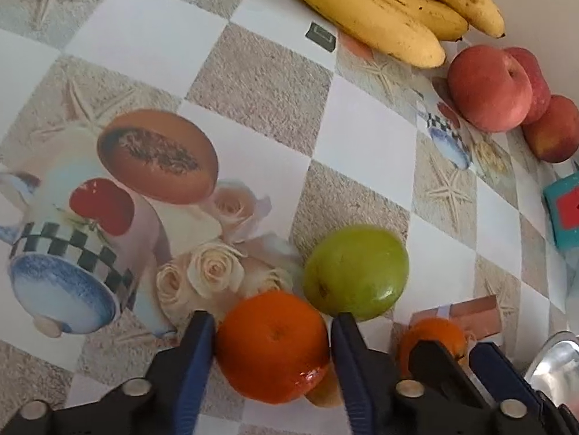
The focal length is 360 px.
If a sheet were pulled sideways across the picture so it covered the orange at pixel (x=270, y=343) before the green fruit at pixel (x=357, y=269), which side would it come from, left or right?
left

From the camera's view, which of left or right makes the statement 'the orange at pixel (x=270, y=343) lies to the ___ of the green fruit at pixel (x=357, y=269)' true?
left

